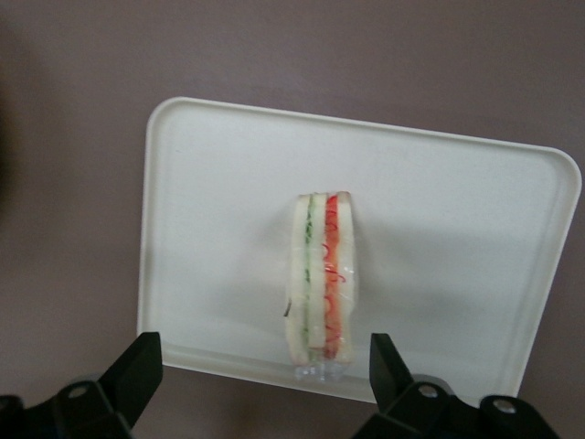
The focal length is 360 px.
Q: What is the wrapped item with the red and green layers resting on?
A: On the white tray
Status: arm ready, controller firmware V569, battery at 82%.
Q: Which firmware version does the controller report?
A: The controller reports firmware V569.
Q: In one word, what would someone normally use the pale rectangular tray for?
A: Serving
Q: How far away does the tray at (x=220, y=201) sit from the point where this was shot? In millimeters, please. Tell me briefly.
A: Depth: 338 millimetres.
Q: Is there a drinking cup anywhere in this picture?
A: No, there is no drinking cup in the picture.
